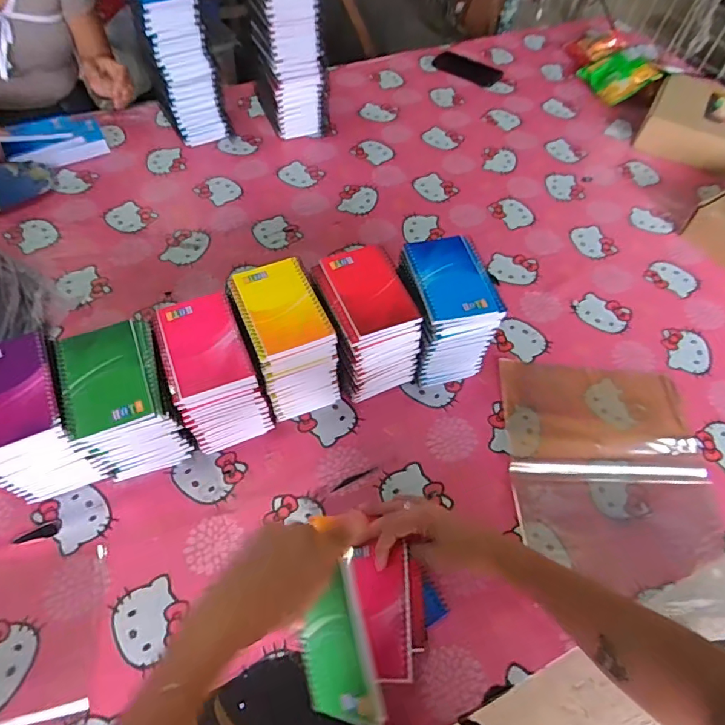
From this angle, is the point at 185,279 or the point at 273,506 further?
the point at 185,279

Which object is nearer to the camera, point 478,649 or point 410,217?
point 478,649

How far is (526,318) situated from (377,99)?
2.216 ft

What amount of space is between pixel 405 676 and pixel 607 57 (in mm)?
1369

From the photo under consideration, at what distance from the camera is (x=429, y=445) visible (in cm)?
63.3

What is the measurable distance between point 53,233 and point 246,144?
1.336 feet

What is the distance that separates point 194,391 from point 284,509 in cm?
18.1

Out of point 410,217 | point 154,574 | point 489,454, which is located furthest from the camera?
point 410,217

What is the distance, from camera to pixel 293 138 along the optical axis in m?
1.011

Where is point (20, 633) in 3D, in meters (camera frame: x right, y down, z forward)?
(-0.357, 0.283, 0.502)

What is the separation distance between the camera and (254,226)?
857 millimetres

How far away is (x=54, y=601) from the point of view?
0.519 meters

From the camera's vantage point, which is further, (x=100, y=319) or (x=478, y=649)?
(x=100, y=319)

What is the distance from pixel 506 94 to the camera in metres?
1.159

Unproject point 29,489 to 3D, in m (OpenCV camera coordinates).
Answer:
(-0.378, 0.144, 0.545)

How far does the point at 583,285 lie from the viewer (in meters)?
0.802

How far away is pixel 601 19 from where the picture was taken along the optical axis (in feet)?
4.493

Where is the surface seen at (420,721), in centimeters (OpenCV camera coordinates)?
(5.8, 35.4, 47.4)

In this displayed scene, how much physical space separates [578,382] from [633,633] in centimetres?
35.4

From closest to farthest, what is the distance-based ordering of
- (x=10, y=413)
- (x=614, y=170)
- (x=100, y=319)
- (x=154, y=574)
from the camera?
(x=10, y=413)
(x=154, y=574)
(x=100, y=319)
(x=614, y=170)

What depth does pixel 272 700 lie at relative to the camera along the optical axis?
1.577 feet

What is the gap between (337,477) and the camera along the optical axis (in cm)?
60.5

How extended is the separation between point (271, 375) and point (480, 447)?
289 millimetres
